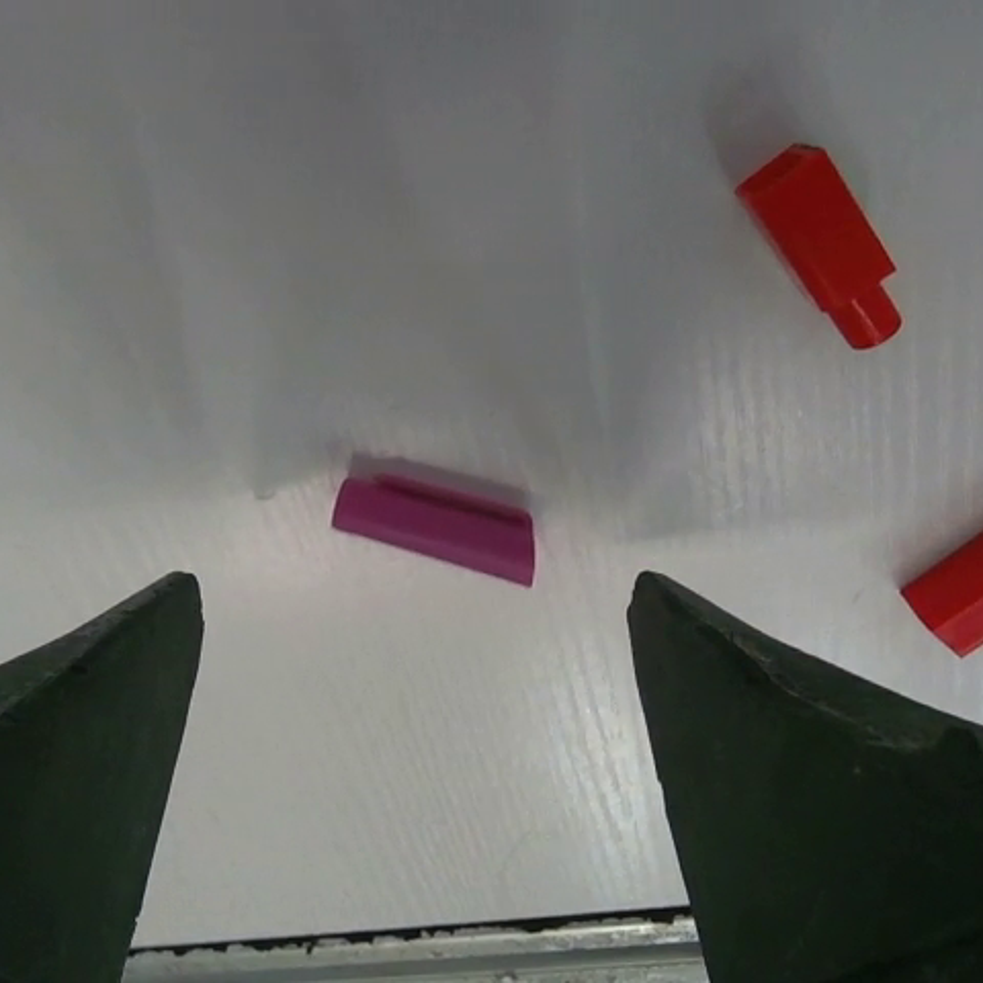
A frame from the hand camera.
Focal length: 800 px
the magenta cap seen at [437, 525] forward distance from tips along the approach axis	1.3 cm
